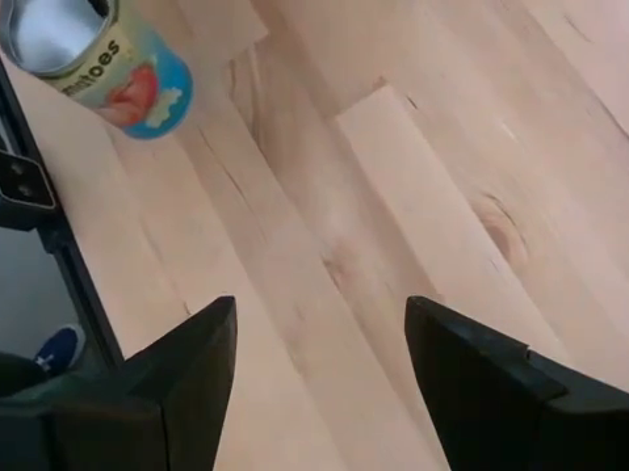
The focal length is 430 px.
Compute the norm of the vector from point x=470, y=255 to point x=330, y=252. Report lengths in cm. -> 8.3cm.
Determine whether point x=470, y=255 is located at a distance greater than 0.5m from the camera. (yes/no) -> No.
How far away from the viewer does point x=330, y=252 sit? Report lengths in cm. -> 26.9cm.
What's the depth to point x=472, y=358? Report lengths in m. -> 0.078m.
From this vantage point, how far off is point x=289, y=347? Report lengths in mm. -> 264mm.
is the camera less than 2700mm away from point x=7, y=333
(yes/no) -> Yes.
